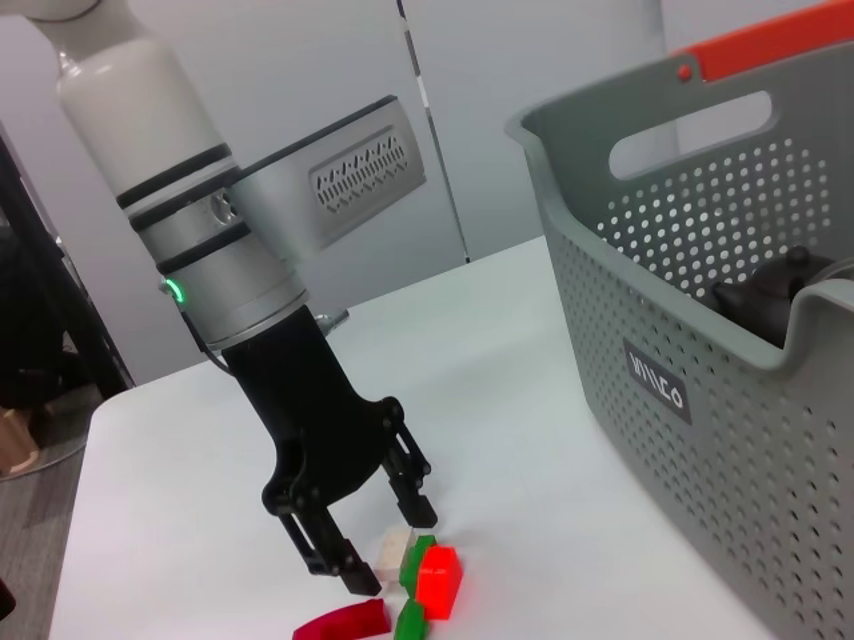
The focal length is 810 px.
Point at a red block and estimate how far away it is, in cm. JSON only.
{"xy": [441, 572], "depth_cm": 41.2}
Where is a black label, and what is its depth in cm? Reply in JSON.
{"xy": [645, 370], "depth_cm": 36.7}
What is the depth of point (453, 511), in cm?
48.0
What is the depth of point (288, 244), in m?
0.36
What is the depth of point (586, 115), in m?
0.48
